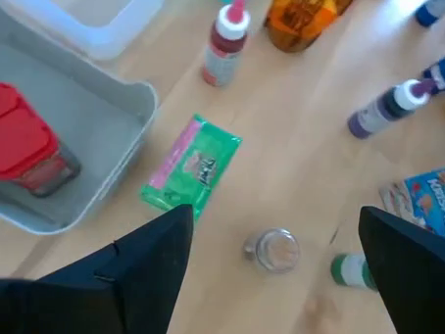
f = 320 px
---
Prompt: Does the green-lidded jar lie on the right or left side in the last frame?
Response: right

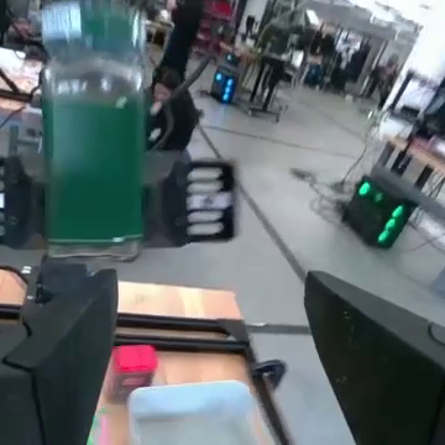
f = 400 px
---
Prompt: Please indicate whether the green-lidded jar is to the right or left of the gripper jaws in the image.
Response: left

